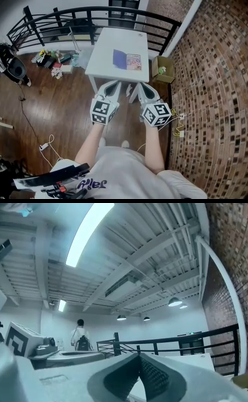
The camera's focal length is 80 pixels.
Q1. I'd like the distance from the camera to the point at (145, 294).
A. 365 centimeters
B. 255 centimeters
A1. A

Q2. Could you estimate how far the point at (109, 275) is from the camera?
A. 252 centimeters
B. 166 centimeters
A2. A

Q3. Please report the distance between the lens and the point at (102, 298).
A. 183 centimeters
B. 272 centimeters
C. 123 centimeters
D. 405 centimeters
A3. D

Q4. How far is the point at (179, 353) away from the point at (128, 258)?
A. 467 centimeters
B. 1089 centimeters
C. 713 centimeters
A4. C

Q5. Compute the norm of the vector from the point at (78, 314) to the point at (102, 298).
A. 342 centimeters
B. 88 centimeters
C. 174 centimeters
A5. C

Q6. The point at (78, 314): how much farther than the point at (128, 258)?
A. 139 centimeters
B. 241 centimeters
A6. B

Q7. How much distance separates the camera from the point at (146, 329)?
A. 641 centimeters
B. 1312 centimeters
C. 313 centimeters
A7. A

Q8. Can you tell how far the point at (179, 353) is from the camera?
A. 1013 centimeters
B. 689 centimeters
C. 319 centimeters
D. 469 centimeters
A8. D

